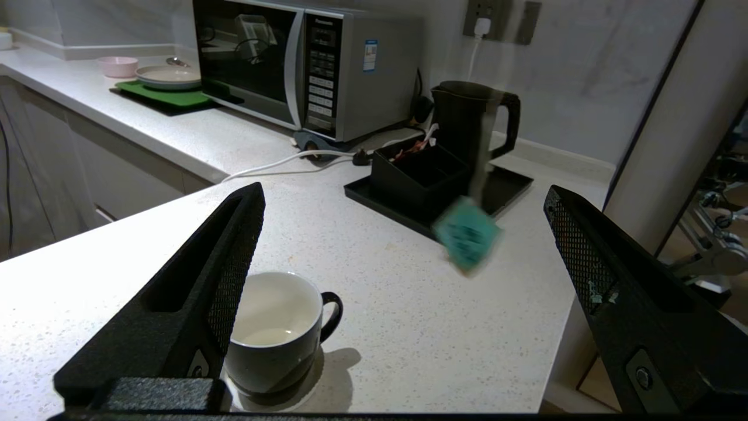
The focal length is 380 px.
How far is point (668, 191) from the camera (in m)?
0.854
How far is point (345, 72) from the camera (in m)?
0.781
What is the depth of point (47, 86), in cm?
110.2
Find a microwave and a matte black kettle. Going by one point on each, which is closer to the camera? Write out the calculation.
Microwave: pixel (310, 66), depth ≈ 80.6 cm
Matte black kettle: pixel (468, 103), depth ≈ 71.7 cm
Comparison: 71.7 < 80.6
Closer to the camera: matte black kettle
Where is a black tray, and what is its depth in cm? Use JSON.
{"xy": [507, 183], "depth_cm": 81.5}
